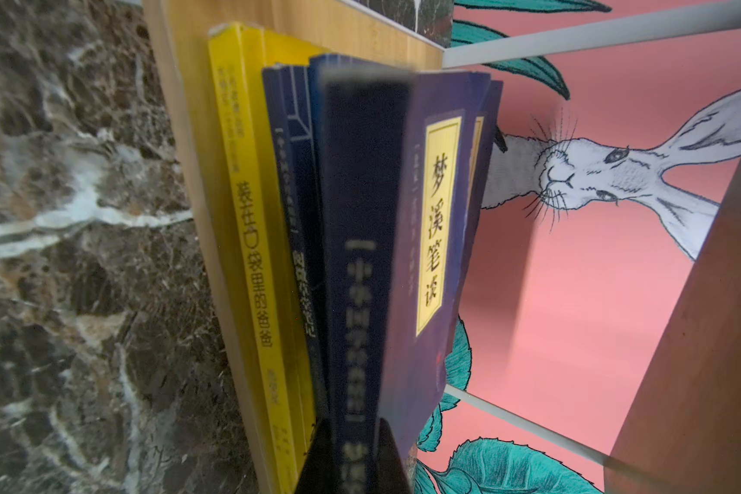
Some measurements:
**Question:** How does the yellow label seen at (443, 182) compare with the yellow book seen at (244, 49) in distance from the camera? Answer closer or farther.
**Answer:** farther

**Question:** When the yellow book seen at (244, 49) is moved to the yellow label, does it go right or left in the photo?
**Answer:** right

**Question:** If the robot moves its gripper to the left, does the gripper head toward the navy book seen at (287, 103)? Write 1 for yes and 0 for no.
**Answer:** 1

